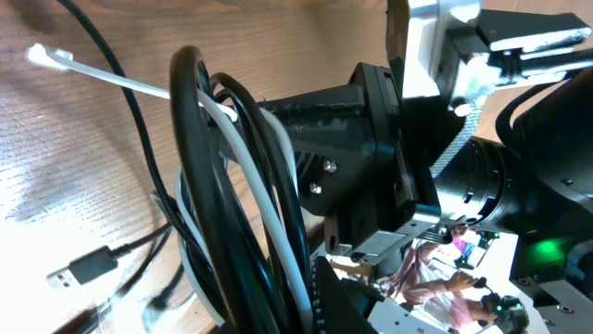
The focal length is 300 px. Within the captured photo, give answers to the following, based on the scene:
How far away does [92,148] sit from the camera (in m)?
0.200

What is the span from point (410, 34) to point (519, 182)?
0.125 m

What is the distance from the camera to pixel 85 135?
7.64 inches

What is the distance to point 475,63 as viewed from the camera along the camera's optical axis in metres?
0.095

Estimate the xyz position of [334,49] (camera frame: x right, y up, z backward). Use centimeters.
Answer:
(4.8, 16.1, -41.0)

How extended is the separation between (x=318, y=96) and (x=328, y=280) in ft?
0.339

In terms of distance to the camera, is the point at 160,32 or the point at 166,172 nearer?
the point at 160,32

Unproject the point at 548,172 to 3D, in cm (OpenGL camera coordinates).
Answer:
(12.4, -0.2, -14.8)

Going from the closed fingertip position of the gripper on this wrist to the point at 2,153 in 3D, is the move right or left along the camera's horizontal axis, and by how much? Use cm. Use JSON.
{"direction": "left", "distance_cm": 16.2}

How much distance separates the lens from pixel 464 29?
0.099 metres

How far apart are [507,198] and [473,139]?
0.038 m

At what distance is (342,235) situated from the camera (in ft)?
0.530

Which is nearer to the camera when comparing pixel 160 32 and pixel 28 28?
pixel 28 28

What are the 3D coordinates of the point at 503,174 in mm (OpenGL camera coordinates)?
(116, -4, -168)

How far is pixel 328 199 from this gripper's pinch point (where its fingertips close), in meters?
0.073

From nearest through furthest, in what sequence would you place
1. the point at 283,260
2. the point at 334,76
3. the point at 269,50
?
the point at 283,260, the point at 269,50, the point at 334,76

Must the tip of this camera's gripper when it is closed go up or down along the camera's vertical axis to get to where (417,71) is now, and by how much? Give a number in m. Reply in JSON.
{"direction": "up", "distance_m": 0.069}

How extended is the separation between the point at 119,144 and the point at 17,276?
4.05 inches

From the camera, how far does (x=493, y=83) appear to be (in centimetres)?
10.1

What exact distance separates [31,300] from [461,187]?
283 millimetres

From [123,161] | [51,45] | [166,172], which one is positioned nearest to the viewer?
[51,45]

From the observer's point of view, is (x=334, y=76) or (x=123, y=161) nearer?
(x=123, y=161)

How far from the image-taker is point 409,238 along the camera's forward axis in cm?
14.2

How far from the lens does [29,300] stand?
0.659ft

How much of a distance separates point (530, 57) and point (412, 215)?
7.0 centimetres

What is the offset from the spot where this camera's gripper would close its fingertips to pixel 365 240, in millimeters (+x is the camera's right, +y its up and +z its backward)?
(34, -2, -51)

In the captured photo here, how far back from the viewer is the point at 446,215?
0.556 feet
